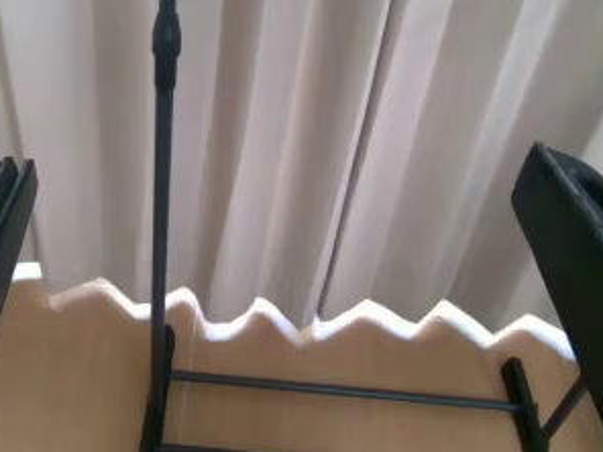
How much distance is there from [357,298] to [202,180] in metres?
0.476

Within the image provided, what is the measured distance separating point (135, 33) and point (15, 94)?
253 millimetres

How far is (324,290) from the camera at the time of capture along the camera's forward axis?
4.712 ft

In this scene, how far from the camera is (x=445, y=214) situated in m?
1.299

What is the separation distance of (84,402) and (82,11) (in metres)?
0.769

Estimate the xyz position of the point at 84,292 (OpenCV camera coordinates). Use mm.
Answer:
(-503, 153, 1503)

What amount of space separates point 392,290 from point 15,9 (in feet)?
3.111

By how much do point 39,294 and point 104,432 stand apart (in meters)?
0.403

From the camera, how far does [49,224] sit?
52.30 inches

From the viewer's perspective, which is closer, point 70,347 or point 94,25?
point 94,25

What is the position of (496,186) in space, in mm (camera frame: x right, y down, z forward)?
(370, -79, 1334)

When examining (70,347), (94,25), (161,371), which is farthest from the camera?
(70,347)

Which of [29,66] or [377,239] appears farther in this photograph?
[377,239]

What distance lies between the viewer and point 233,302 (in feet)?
4.815

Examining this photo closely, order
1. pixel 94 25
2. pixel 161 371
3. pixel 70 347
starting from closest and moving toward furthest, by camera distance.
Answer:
pixel 94 25 → pixel 161 371 → pixel 70 347

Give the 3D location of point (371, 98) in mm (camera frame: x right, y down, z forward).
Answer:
(111, -209, 1100)

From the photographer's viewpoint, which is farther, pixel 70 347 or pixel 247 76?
pixel 70 347

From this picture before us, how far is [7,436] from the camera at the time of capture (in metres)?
1.240

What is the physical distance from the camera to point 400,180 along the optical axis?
128.1cm

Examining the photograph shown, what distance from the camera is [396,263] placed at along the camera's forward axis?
1.446 m

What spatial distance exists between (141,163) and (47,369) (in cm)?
50.7

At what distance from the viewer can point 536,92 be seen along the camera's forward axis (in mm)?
1181

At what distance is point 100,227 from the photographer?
1.367m
